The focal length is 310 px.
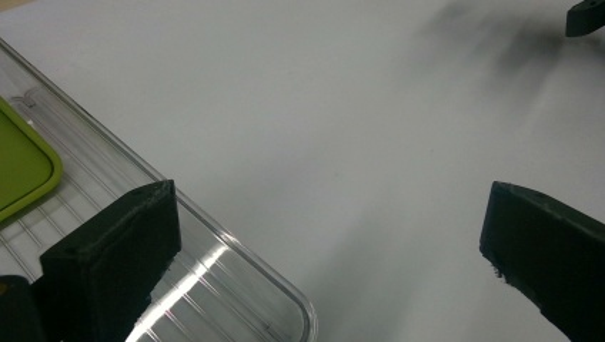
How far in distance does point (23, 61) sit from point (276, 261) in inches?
9.75

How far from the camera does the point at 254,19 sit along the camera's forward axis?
0.293 m

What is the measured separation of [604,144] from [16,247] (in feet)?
1.248

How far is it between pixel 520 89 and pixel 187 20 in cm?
30.1

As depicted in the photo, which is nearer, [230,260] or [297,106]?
[230,260]

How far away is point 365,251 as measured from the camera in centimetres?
16.5

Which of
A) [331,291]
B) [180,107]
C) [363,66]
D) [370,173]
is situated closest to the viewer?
[331,291]

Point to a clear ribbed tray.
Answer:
(236,278)

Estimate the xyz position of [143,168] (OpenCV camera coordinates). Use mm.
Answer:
(-95, -1, 185)

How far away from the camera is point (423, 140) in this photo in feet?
0.710

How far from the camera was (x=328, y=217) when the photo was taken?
175 mm

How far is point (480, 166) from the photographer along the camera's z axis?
0.207m

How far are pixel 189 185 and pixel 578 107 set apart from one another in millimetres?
310

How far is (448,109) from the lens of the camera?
23.8cm

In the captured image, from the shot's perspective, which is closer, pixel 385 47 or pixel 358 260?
pixel 358 260

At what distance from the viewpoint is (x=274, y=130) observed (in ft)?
0.693

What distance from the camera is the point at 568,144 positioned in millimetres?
226

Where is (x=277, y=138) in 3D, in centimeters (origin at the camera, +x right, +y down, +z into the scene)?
(-1.6, -2.1, 20.7)
